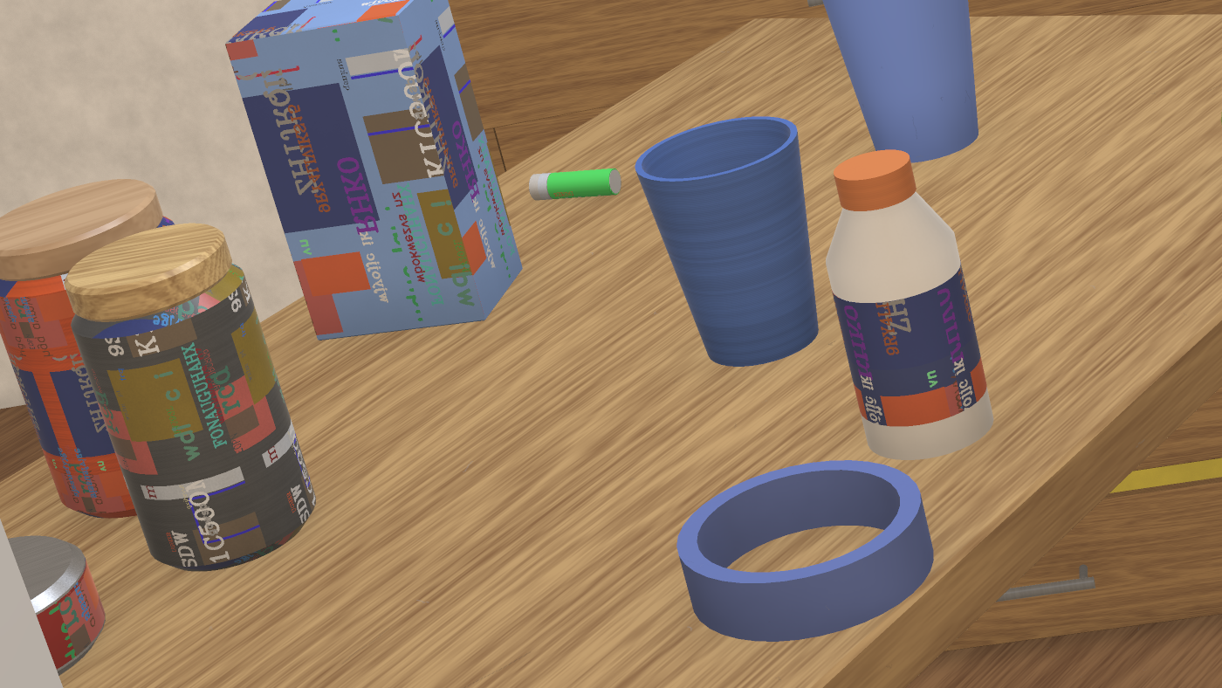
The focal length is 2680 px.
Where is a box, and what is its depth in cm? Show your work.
Location: (376, 162)
Edge pixels: (271, 191), (484, 131)
Size in pixels = sqrt((484 - 271)^2 + (191 - 131)^2) = 221 px
Real size ≈ 10.9 cm
Distance = focal length * real size / size in pixels = 2680 * 10.9 / 221 = 132.2 cm
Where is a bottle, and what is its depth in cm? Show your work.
Location: (904, 314)
Edge pixels: (869, 153), (935, 456)
Size in pixels = sqrt((935 - 869)^2 + (456 - 153)^2) = 310 px
Real size ≈ 12.2 cm
Distance = focal length * real size / size in pixels = 2680 * 12.2 / 310 = 105.5 cm
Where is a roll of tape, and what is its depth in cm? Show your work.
Location: (814, 588)
Edge pixels: (686, 581), (926, 520)
Size in pixels = sqrt((926 - 686)^2 + (581 - 520)^2) = 248 px
Real size ≈ 8.9 cm
Distance = focal length * real size / size in pixels = 2680 * 8.9 / 248 = 96.2 cm
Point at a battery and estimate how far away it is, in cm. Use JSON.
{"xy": [575, 184], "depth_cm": 143.8}
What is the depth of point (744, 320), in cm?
117.2
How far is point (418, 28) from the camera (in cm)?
127.5
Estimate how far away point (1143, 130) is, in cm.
133.0
